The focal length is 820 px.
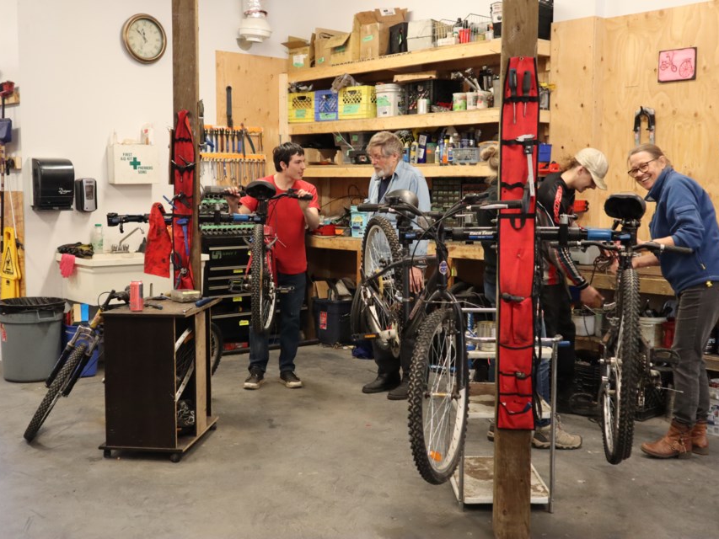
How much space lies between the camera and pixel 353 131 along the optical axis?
730 centimetres

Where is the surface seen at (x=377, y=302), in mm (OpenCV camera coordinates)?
(100, 189, 4663)

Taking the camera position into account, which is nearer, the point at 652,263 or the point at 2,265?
the point at 652,263

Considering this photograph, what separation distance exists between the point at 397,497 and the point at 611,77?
3515mm

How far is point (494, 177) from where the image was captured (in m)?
4.61

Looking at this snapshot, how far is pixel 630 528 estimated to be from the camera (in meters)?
3.50

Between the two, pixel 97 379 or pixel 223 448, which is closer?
pixel 223 448

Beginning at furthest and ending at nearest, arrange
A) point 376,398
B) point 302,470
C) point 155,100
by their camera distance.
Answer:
point 155,100, point 376,398, point 302,470

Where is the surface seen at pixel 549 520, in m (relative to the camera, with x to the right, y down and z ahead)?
(0.82, 1.09, 3.57)

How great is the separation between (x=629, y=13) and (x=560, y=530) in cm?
379

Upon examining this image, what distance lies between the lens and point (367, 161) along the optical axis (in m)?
7.21

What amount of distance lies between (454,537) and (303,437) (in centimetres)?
148

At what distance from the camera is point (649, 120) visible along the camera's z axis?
5591 mm

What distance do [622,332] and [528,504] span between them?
79 centimetres

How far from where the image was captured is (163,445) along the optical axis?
4205mm

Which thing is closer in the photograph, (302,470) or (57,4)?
(302,470)

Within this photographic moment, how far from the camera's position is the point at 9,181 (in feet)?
20.9

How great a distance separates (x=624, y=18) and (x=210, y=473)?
162 inches

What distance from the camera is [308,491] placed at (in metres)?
3.87

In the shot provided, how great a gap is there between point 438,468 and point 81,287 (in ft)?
12.5

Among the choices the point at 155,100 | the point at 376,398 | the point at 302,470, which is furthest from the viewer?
the point at 155,100

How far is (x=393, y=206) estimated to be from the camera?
3431 mm

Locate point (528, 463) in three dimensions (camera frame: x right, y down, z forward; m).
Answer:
(0.66, 0.76, 3.24)
